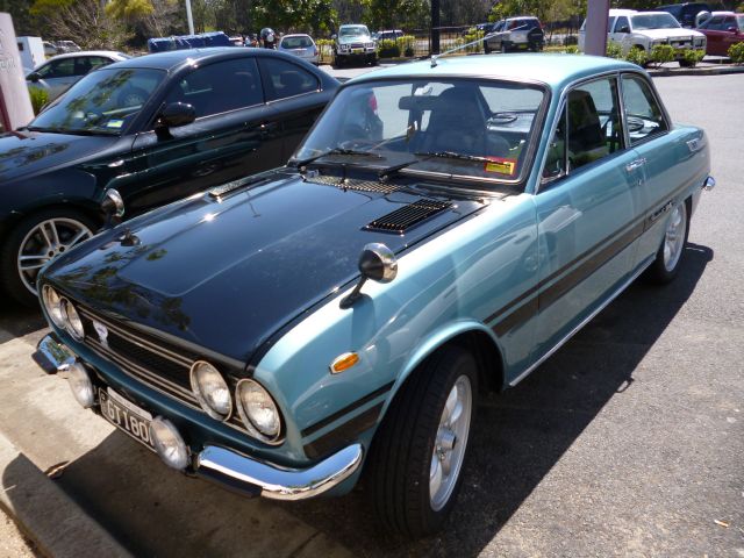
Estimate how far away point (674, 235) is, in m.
3.422
